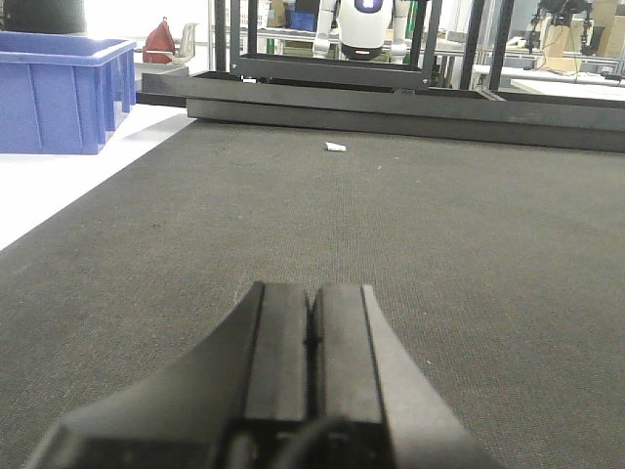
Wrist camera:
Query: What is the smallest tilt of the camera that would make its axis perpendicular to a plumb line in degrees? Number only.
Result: 25
